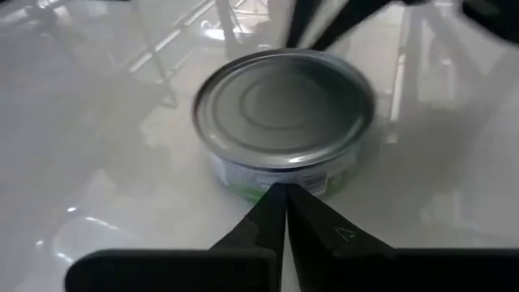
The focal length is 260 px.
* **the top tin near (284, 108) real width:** 7.9 cm
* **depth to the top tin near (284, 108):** 11.7 cm
